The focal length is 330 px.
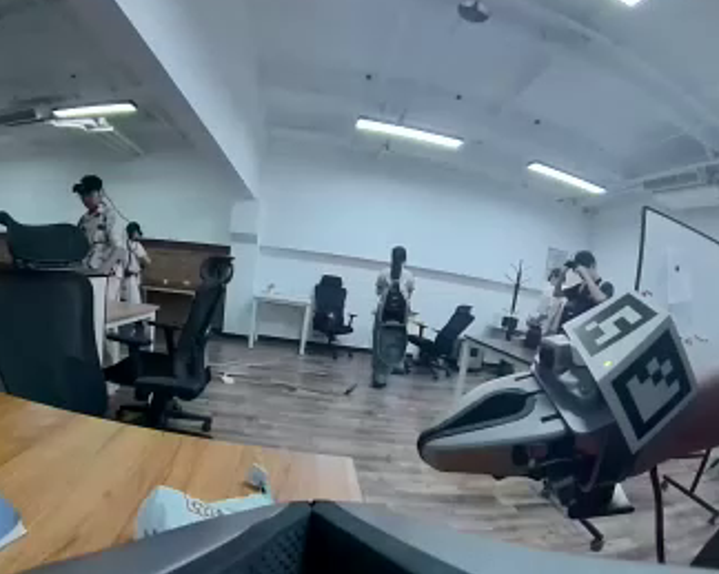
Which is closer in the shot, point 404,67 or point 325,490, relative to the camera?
point 325,490

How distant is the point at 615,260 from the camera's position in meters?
4.899

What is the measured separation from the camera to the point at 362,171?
4790mm

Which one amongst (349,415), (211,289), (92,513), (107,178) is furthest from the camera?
(107,178)

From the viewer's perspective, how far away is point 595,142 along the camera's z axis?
397.4 centimetres

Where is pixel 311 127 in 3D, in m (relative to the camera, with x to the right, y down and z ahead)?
(-0.626, -2.261, 4.525)

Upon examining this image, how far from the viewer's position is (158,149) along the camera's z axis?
424.9 cm

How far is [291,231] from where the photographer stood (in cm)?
460.2

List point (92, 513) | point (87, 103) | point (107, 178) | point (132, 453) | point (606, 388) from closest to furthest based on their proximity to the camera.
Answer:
1. point (606, 388)
2. point (92, 513)
3. point (132, 453)
4. point (87, 103)
5. point (107, 178)

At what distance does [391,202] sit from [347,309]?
1.666m

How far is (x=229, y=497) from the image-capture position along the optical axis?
368mm

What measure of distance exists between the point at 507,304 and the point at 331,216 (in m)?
2.978

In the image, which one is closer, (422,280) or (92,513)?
(92,513)

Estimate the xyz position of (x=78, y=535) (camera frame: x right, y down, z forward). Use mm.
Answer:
(-300, 264, 224)

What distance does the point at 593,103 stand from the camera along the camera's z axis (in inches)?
127.30

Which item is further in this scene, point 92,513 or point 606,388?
point 92,513

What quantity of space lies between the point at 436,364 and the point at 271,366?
2115 millimetres

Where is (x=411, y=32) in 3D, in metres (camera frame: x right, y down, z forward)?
(0.540, -2.418, 2.849)

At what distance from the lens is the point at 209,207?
14.314 feet

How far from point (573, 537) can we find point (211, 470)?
189.3 cm

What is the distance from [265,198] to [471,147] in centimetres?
298.8

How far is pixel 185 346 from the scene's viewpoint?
1.612 meters

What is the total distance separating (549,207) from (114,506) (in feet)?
20.581
